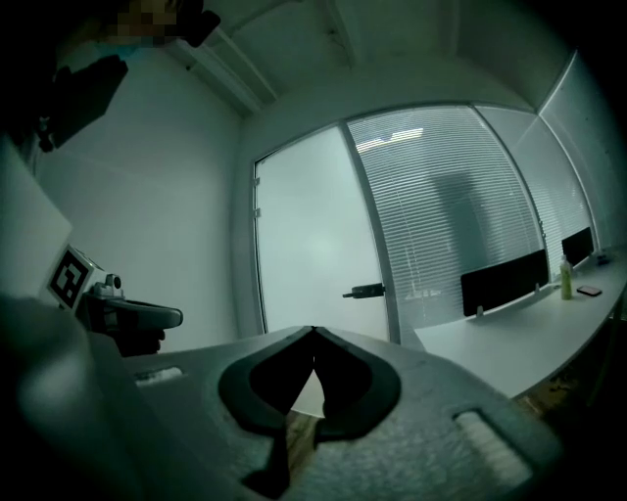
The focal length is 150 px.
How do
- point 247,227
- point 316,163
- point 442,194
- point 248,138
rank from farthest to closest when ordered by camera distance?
point 248,138
point 247,227
point 316,163
point 442,194

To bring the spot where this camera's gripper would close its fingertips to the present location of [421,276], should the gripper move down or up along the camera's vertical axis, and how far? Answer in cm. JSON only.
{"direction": "down", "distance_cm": 7.7}

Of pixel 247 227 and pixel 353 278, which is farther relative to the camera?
pixel 247 227

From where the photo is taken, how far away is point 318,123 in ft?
3.36

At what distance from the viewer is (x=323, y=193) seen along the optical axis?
95.0 cm

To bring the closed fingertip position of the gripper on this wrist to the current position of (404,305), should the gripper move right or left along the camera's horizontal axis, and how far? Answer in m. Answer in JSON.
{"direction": "right", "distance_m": 0.485}

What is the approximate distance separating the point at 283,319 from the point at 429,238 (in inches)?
41.30

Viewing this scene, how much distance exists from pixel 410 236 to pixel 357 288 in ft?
1.37

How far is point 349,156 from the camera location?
904 mm

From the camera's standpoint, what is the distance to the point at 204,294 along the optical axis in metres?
0.93

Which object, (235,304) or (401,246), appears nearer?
(401,246)

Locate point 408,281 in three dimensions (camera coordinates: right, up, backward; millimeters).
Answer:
(498, -157, -708)

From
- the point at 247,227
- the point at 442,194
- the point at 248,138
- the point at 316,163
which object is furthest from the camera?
the point at 248,138

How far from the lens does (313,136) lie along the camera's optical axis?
3.439 feet

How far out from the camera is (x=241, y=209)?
1.22m

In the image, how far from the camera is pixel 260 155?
1240mm

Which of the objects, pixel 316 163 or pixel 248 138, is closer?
pixel 316 163

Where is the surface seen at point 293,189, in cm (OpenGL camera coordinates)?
(-16.4, 47.4, -105.3)

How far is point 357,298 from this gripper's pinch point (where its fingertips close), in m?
0.77

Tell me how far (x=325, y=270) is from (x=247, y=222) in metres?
0.78

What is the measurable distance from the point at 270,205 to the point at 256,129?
3.736ft

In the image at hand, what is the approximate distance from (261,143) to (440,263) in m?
1.82

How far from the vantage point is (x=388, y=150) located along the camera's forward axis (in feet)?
2.66

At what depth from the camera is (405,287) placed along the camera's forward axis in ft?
2.33

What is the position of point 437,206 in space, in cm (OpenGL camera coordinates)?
(69.5, 25.8, -67.8)

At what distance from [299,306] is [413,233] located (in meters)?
0.83

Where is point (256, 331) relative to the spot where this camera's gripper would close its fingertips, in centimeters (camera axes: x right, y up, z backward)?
(-44.8, -55.8, -90.8)
